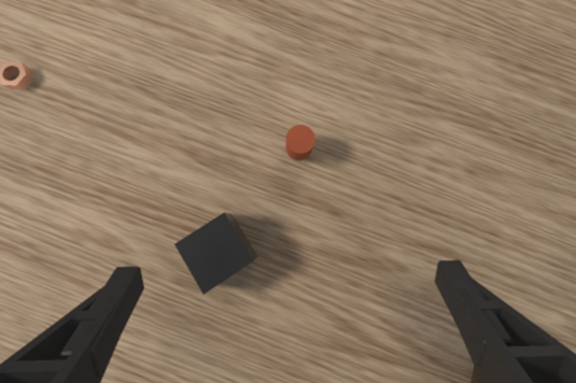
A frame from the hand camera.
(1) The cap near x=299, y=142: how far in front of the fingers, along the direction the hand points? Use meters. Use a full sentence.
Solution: The forward offset of the cap near x=299, y=142 from the gripper's fingertips along the gripper's axis is 0.108 m.
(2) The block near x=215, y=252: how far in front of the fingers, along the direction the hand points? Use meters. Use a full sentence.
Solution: The forward offset of the block near x=215, y=252 from the gripper's fingertips along the gripper's axis is 0.069 m.
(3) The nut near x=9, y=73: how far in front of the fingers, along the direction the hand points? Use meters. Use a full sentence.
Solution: The forward offset of the nut near x=9, y=73 from the gripper's fingertips along the gripper's axis is 0.153 m.
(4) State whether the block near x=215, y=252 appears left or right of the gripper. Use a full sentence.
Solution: The block near x=215, y=252 lies to the gripper's left.
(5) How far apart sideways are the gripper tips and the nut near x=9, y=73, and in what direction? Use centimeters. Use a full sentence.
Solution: With respect to the gripper tips, the lateral displacement of the nut near x=9, y=73 is 18.3 cm left.
